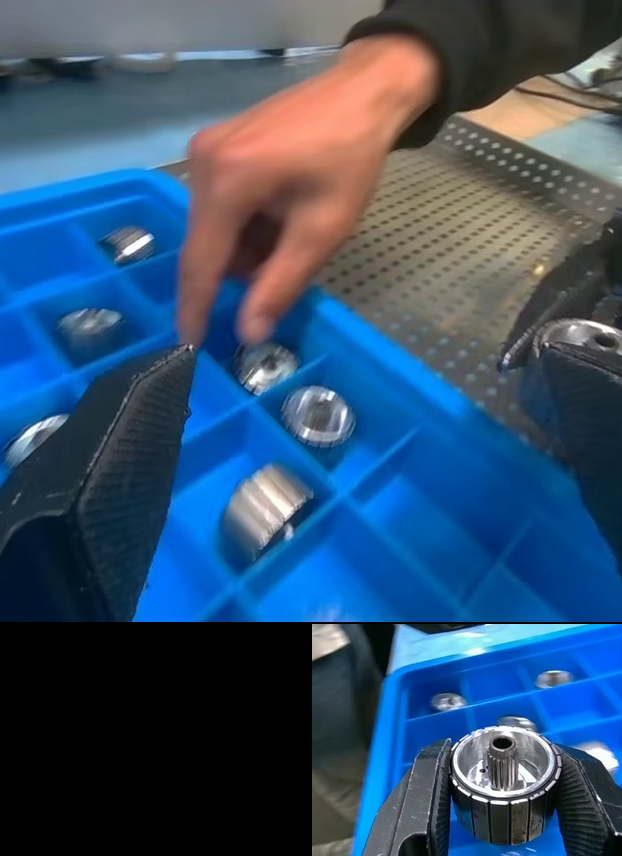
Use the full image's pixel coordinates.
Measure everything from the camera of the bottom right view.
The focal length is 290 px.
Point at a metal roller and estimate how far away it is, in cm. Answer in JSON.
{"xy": [504, 781], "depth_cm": 8.3}
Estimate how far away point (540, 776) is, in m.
0.09
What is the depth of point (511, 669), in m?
0.26
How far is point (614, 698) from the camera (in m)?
0.21
